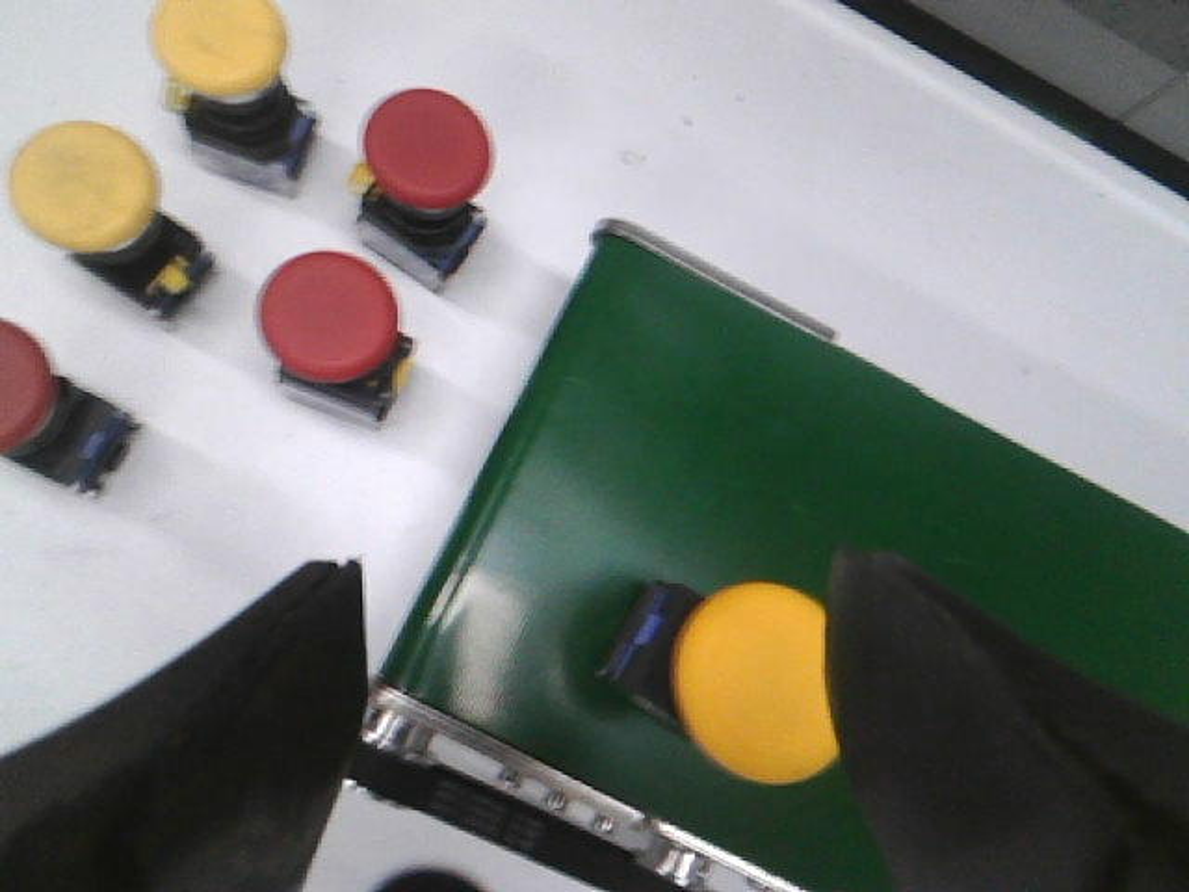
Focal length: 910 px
(1) Before I pick it up, is the red button at <327, 307> wider than 0.02 m? Answer yes or no.
Solution: yes
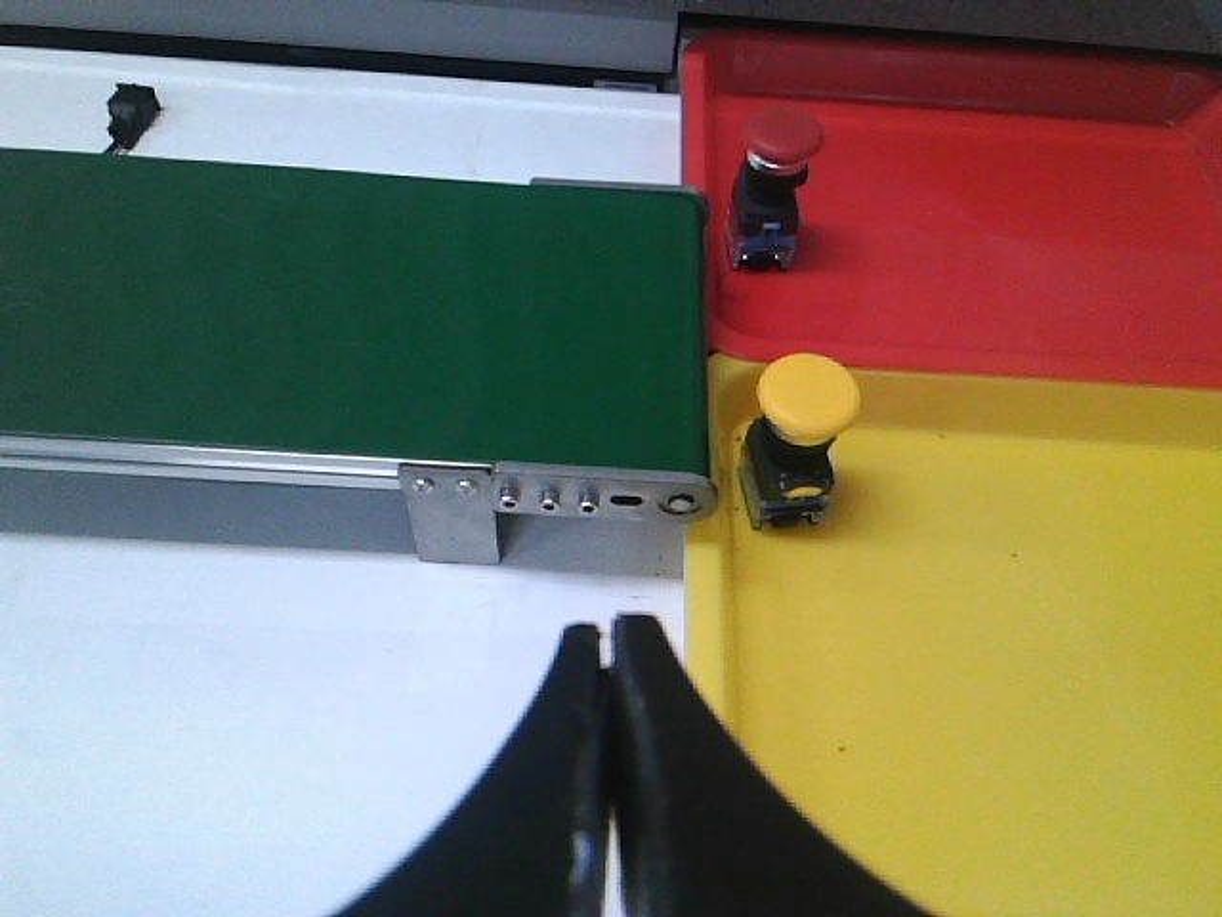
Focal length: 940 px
(2) Before I pick it up, is the yellow button at <808, 392> wider than 0.01 m? Answer yes or no.
Solution: yes
